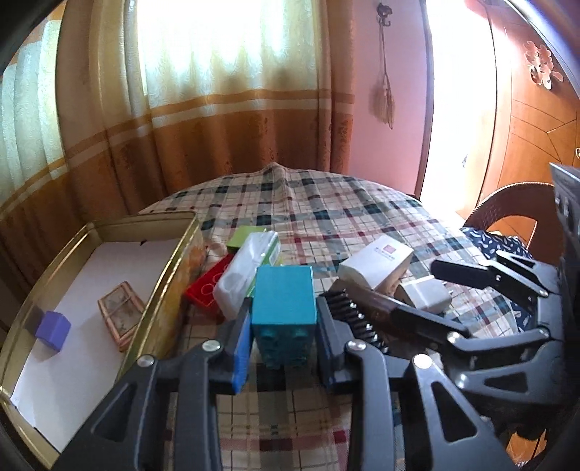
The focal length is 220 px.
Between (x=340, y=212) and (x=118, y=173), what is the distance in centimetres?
69.6

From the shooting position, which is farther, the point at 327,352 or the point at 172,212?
the point at 172,212

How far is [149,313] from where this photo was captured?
126 millimetres

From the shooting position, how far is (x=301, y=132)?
63.1 centimetres

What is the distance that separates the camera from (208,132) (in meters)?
0.561

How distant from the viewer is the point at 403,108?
0.706 m

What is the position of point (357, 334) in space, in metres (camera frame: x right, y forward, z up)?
(0.046, 0.124, -0.054)

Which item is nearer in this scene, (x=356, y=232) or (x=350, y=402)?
(x=350, y=402)

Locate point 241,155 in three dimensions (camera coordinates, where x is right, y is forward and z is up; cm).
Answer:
(-13.1, 64.5, 29.1)

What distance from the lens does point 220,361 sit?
0.073m

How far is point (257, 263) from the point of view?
0.540 ft

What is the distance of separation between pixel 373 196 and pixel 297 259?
19.1 centimetres

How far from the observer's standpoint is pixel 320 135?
606 millimetres

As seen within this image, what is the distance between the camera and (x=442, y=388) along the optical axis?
0.160ft

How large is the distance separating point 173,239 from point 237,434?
0.747ft

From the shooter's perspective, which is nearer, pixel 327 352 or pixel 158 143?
pixel 327 352

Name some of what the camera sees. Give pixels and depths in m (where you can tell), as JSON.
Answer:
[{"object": "white packet", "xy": [250, 272]}, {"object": "gold tin", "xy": [170, 279], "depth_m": 0.160}, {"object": "teal block", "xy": [284, 312], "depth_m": 0.103}, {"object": "checked cloth", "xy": [344, 217], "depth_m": 0.304}]

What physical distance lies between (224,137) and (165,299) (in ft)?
1.929
